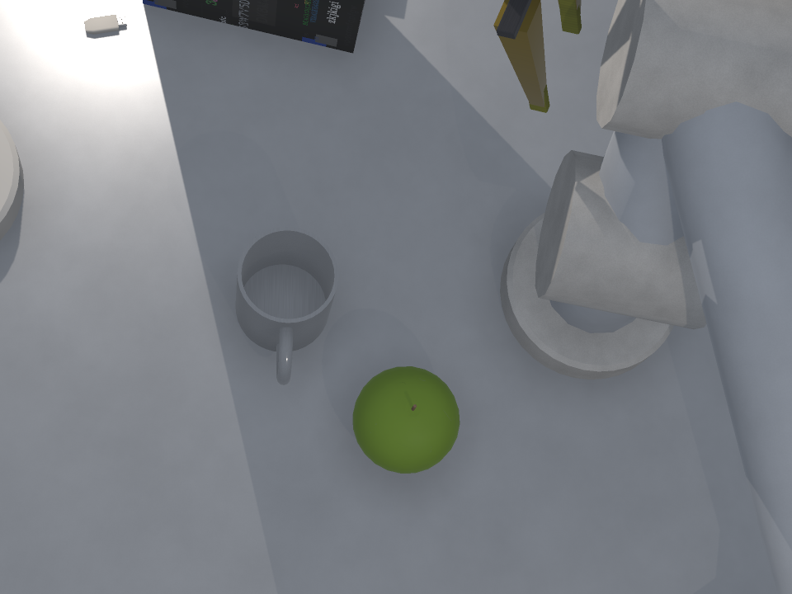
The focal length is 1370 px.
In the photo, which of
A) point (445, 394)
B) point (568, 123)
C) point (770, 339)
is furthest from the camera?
point (568, 123)

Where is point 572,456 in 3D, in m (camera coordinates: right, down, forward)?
(0.139, 0.126, 1.084)

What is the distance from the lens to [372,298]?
3.614ft

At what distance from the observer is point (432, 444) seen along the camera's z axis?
3.301 feet

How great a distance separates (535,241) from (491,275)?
50 mm

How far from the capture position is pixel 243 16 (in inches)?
44.77

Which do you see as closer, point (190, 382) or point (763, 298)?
point (763, 298)

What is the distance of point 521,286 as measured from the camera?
1.083 metres

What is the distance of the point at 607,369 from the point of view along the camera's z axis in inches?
42.32

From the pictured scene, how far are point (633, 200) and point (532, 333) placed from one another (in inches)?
7.27

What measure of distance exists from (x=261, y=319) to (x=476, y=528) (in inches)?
9.21

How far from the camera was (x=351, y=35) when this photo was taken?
1.133 m

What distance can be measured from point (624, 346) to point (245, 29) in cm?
41.3

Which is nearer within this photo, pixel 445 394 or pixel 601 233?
pixel 601 233

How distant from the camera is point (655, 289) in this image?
3.128ft

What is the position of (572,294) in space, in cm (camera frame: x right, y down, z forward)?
(12.5, -0.1, 96.8)

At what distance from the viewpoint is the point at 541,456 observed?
3.546 ft

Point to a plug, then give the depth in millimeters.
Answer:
[104,24], 1135 millimeters
